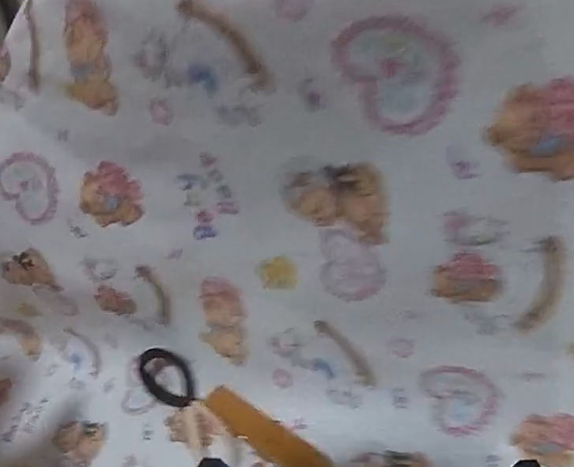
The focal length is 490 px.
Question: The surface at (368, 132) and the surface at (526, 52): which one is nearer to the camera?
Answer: the surface at (526, 52)

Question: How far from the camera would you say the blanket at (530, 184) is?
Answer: 0.12 m

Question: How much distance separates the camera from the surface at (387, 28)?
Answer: 0.12 m

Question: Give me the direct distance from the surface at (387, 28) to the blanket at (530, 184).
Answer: 0.06 m

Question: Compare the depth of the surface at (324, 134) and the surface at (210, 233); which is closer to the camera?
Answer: the surface at (324, 134)

